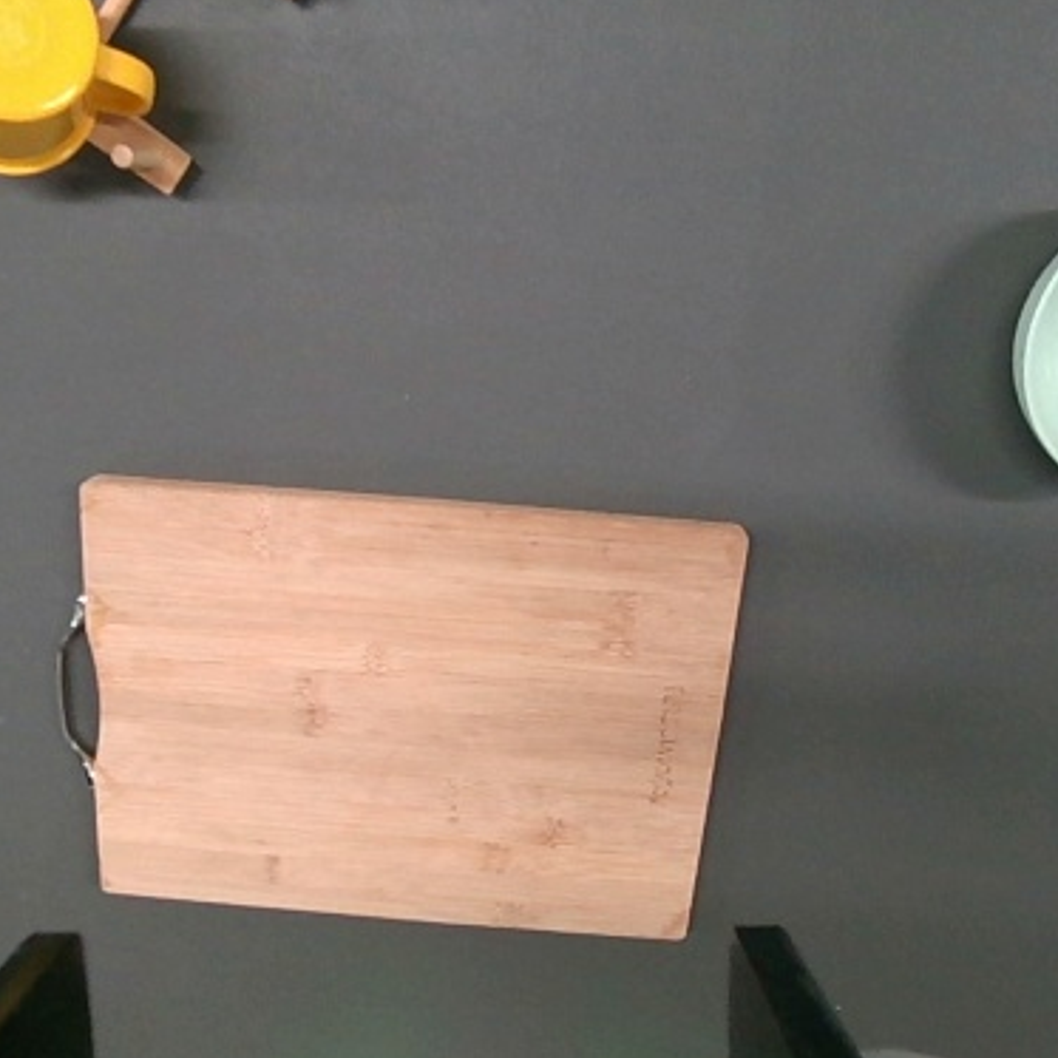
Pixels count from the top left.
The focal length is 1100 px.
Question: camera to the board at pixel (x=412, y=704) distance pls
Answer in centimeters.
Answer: Depth: 57 cm.

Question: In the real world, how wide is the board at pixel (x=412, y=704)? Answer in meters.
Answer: About 0.33 m.

